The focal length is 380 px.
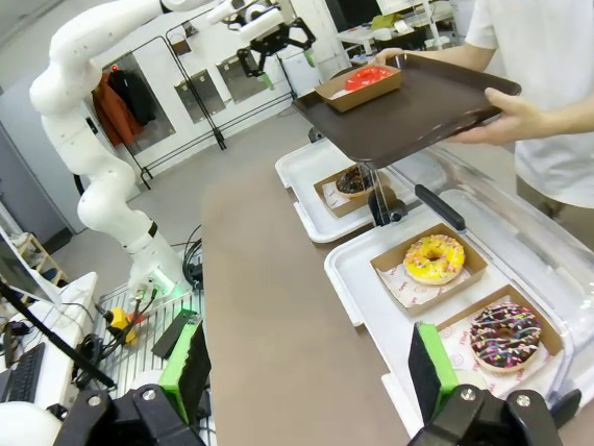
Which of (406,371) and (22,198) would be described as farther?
(22,198)

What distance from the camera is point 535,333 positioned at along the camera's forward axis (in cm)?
37.9

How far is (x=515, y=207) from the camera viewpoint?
0.556 metres

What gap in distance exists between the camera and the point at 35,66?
3184 mm

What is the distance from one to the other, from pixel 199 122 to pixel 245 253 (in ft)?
11.717

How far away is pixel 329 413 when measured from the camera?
45.7cm

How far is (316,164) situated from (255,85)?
334.9cm

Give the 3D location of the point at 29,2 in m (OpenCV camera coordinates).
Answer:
(-2.684, -2.243, 2.648)

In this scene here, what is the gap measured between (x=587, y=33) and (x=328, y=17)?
3977mm

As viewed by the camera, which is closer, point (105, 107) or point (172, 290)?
point (172, 290)

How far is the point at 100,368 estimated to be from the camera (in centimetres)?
89.9

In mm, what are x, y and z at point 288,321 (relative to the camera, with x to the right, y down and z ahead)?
(-15, 165, 622)

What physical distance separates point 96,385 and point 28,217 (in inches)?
150.23

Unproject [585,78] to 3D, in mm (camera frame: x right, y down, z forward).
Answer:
(447, -225, 433)

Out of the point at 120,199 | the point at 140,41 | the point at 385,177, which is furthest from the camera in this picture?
the point at 140,41

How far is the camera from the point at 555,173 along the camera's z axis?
0.608 m

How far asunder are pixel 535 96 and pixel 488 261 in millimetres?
316

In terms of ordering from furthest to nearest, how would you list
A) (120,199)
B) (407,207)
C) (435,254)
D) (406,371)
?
(120,199), (407,207), (435,254), (406,371)

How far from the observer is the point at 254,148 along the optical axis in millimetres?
3568

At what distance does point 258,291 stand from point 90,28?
2.105 feet

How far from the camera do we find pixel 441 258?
1.780 ft

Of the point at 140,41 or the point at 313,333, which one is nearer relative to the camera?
the point at 313,333

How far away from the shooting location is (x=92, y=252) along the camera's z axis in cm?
326.0
